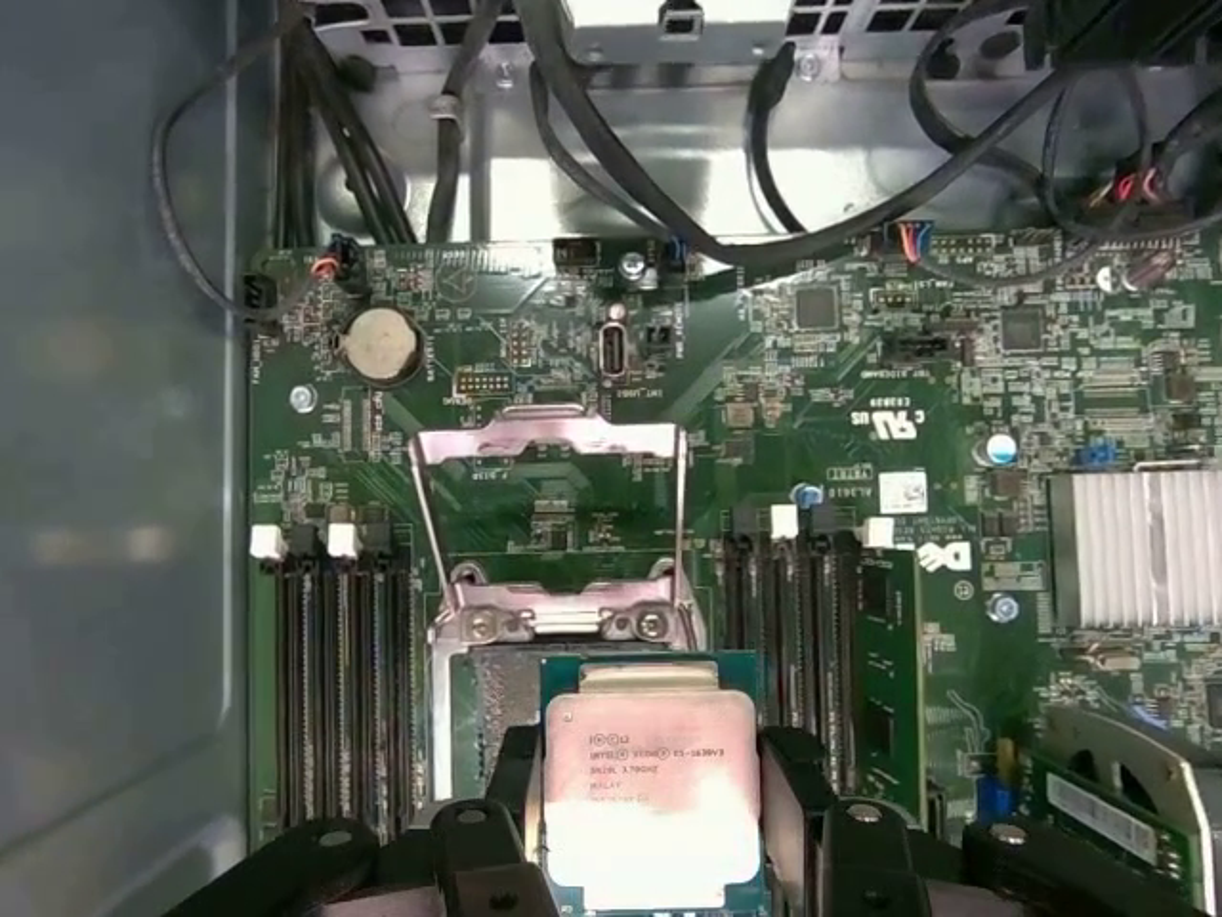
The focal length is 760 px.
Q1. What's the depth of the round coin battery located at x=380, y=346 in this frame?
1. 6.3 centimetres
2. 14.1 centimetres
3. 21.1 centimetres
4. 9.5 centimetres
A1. 3

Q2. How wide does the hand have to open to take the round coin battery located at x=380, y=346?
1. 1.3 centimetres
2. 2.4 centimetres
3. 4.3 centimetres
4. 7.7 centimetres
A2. 2

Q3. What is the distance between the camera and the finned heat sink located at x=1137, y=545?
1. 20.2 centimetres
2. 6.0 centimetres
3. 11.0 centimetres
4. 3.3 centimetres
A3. 1

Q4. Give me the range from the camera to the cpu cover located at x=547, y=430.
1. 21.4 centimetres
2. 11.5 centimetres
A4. 1

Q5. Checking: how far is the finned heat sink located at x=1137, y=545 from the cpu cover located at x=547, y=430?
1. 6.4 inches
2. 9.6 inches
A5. 1

